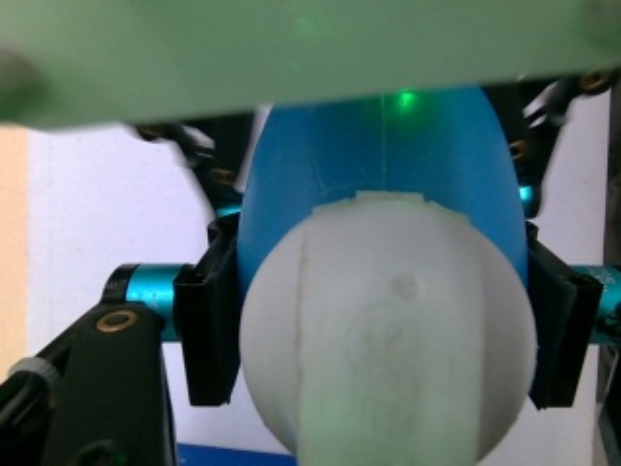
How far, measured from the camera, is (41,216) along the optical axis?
40.2 cm

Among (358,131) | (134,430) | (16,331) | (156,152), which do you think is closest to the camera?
(134,430)

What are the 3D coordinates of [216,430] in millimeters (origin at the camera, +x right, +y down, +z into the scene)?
(-84, 176, 380)

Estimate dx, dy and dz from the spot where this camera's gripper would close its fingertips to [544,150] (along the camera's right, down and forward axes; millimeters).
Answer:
(52, -31, 3)

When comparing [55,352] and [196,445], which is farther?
[196,445]

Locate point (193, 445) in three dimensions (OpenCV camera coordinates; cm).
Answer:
(-10.6, 19.2, 38.4)

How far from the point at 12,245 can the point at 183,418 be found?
0.242 meters

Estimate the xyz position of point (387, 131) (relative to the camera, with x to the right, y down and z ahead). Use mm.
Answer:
(14, -18, 74)

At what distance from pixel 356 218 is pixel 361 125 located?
0.020m

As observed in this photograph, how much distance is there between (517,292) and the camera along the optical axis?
0.066m

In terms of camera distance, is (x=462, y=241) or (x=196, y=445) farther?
(x=196, y=445)

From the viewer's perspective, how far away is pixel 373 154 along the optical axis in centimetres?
7.4

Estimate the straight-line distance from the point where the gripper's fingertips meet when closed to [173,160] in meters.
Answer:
0.306

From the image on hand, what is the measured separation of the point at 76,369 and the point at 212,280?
25 mm

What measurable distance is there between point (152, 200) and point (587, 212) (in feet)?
1.199

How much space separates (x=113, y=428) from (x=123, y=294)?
0.033 m

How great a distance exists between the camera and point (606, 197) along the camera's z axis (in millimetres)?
324

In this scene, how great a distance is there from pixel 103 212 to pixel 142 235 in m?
0.043

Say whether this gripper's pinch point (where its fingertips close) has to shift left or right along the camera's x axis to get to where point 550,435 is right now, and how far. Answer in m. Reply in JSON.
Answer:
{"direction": "right", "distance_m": 0.181}

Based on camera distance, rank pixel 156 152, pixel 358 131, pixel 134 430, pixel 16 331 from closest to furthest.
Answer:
1. pixel 134 430
2. pixel 358 131
3. pixel 156 152
4. pixel 16 331

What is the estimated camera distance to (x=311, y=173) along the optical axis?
0.250ft

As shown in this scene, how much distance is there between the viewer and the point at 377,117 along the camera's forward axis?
7.5cm

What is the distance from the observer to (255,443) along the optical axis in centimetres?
37.4

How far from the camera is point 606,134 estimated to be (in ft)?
1.044

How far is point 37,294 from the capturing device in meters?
0.405

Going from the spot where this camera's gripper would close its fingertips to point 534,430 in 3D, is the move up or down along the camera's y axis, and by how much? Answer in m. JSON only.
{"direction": "down", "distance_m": 0.154}

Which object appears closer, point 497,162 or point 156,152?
point 497,162
